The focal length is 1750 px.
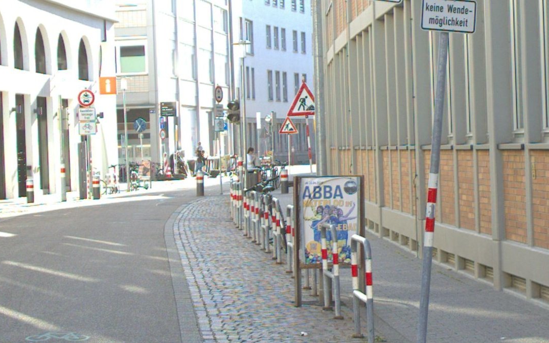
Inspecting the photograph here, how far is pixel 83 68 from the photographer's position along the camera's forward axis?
2872 inches

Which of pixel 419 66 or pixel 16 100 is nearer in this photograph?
pixel 419 66

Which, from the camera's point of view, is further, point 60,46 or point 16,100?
point 60,46

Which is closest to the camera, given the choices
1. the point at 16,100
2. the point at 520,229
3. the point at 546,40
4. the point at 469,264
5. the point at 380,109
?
the point at 546,40

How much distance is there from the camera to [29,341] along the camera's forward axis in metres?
14.2

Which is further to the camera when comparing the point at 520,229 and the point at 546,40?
the point at 520,229

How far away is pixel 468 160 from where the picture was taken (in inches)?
791

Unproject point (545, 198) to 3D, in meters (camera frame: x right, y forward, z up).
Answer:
(2.48, 16.03, -0.24)

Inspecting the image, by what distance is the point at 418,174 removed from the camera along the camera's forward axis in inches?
969

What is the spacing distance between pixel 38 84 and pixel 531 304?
52311 millimetres

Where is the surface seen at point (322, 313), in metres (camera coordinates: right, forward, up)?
(0.45, 16.40, -1.32)

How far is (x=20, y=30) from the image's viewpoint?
6429cm

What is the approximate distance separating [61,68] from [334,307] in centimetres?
5663

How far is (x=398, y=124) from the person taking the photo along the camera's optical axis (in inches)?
1077

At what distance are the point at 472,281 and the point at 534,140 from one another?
2181mm

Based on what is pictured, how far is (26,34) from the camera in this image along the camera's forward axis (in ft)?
213

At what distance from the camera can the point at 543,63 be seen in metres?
15.9

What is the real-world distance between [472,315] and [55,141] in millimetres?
57964

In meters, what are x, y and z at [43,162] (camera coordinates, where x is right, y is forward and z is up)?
(-9.06, 68.58, 0.33)

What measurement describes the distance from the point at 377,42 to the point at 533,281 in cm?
1445

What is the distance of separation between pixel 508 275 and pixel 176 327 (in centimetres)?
403

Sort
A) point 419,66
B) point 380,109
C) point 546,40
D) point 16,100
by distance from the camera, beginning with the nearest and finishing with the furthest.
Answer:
point 546,40 → point 419,66 → point 380,109 → point 16,100

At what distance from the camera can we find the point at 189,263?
23.2m
